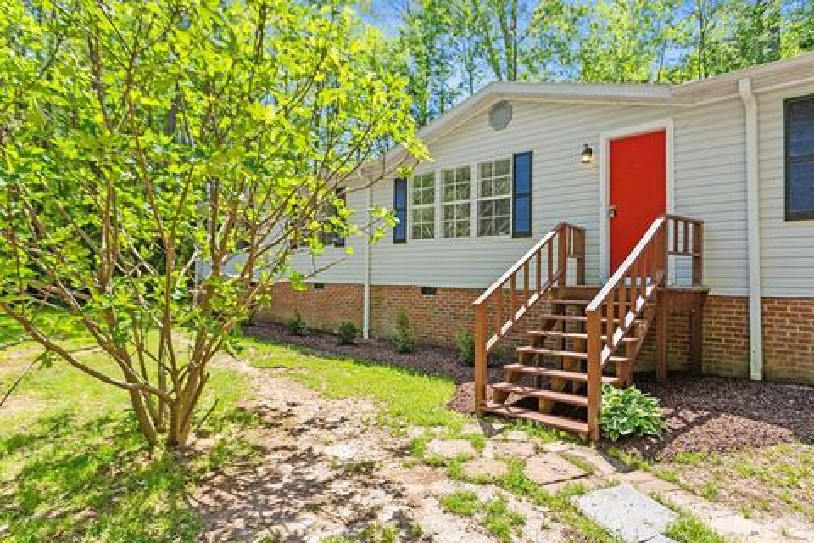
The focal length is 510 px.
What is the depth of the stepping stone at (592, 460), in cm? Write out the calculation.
Endpoints: (570, 449), (614, 474)
Real size ≈ 36.9 cm
Size in pixels = √((614 − 570)² + (474 − 449)²) = 51 px
Distance from the camera = focal length × real size ÷ size in pixels = 510 × 36.9 ÷ 51 = 369.0 cm
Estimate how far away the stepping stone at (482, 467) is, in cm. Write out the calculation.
Endpoints: (461, 466), (507, 469)
Real size ≈ 32.7 cm
Size in pixels = √((507 − 461)² + (469 − 466)²) = 46 px
Distance from the camera = focal length × real size ÷ size in pixels = 510 × 32.7 ÷ 46 = 362.5 cm
